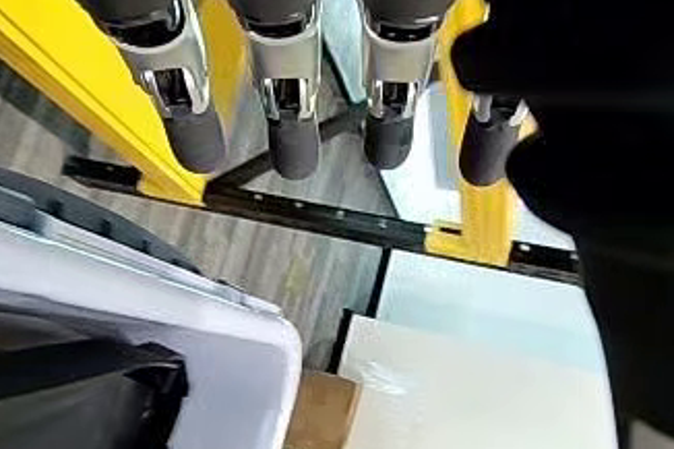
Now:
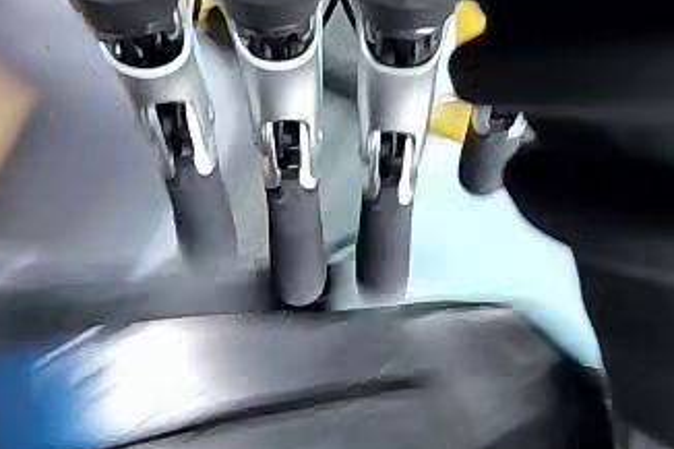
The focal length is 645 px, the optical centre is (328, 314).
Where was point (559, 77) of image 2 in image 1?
on the gripper
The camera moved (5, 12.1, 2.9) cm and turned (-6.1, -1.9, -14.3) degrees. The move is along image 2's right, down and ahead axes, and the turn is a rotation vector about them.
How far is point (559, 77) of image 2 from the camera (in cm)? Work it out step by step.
Same point in image 1: it moves with the camera, so can't triangulate
Depth by eye ≈ 5.8 cm
